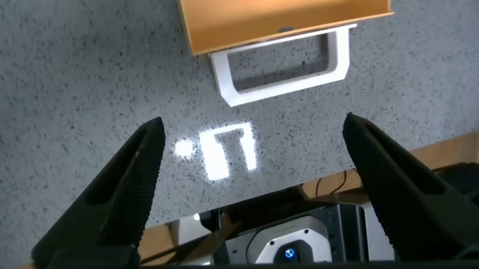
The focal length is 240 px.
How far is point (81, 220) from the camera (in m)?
0.07
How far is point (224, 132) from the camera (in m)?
0.28
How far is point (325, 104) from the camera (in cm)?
30.6
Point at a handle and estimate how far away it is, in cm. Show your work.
Pixel: (260, 93)
Edge pixels: (216, 81), (349, 51)
Size in pixels = √((349 - 216)² + (81 - 51)²) = 136 px
Real size ≈ 14.6 cm
Distance from the camera = focal length · real size / size in pixels = 240 · 14.6 / 136 = 25.8 cm
